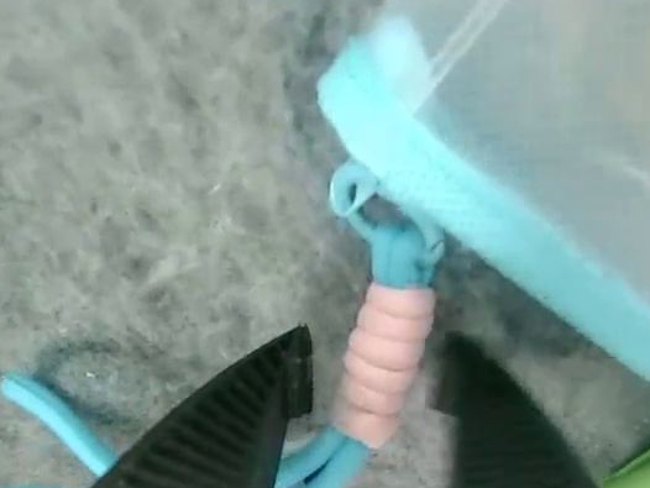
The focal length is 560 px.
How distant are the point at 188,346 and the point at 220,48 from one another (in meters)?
0.07

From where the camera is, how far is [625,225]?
106mm

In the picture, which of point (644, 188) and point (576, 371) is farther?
point (576, 371)

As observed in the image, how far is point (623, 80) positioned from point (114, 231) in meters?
0.10

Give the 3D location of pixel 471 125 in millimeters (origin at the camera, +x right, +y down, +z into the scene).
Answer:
(26, -21, 99)

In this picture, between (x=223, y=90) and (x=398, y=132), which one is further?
(x=223, y=90)

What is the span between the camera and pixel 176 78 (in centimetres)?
9.9

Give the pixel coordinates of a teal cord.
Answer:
(57, 420)

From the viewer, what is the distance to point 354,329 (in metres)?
0.12

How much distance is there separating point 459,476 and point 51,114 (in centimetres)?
9.4

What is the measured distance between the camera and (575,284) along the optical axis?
0.284 feet

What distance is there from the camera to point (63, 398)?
139 mm

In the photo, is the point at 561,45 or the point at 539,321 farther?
the point at 539,321

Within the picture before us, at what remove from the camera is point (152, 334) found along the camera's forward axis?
127 mm

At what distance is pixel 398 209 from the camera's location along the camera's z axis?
0.11 meters

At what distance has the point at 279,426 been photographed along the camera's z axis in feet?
0.36

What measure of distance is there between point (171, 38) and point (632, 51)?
77 millimetres

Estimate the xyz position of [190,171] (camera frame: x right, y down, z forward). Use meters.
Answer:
(-0.025, -0.014, 0.107)
